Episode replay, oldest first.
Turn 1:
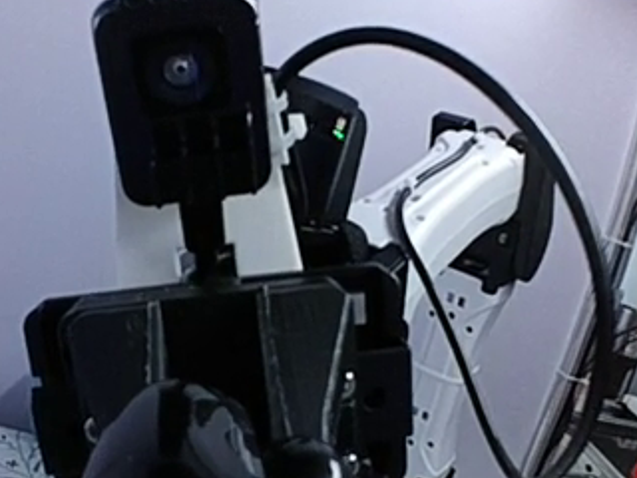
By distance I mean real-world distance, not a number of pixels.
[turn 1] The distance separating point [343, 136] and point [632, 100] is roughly 664 millimetres.
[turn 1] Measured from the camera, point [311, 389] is 131 millimetres away.
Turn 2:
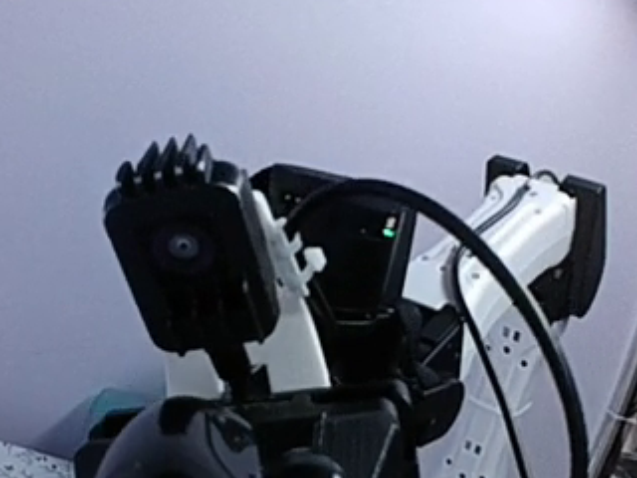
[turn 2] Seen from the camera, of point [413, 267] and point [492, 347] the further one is point [492, 347].
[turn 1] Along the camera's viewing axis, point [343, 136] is 255 millimetres out.
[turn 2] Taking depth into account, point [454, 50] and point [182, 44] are 312 millimetres apart.
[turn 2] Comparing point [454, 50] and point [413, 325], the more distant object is point [454, 50].
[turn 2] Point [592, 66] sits 769 millimetres from the camera.
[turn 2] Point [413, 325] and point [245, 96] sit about 493 millimetres from each other.
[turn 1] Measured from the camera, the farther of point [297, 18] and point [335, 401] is point [297, 18].
